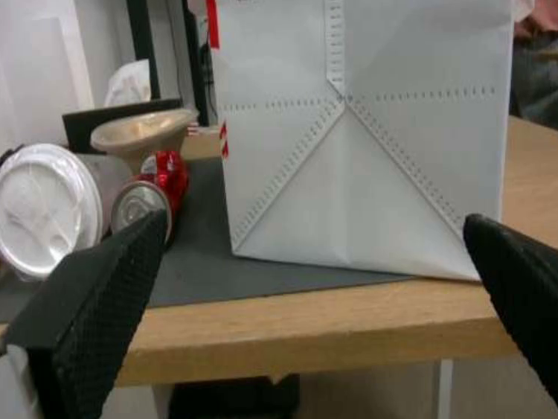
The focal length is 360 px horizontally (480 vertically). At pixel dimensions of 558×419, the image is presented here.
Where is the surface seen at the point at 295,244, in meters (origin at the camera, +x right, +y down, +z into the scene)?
(0.013, 0.020, 0.269)

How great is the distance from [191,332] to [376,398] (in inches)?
43.93

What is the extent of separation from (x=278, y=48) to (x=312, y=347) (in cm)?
14.5

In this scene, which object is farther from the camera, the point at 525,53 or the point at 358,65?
the point at 525,53

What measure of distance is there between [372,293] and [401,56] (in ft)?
0.363

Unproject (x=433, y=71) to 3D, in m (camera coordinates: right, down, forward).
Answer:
(0.090, -0.060, 0.206)

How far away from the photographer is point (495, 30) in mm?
189

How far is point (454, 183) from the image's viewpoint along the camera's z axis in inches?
8.46

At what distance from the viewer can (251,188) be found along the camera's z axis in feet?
0.894

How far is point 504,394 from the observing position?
110.4cm

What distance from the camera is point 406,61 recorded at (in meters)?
0.211

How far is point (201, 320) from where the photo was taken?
0.233 m

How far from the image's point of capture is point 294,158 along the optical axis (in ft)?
0.833

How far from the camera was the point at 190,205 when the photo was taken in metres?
0.431

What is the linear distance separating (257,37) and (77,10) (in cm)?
74.9

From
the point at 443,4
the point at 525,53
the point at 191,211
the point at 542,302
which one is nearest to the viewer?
the point at 542,302

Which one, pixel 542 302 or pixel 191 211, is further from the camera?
pixel 191 211

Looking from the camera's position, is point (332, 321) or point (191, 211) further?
point (191, 211)

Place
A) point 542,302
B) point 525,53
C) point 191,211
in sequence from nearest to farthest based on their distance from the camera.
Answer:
point 542,302 < point 191,211 < point 525,53

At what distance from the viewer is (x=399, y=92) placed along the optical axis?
0.217 m

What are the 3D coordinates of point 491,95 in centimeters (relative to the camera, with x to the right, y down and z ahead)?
(11.8, -4.7, 19.7)

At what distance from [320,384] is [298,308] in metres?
1.124

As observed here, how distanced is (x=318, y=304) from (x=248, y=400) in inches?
39.74
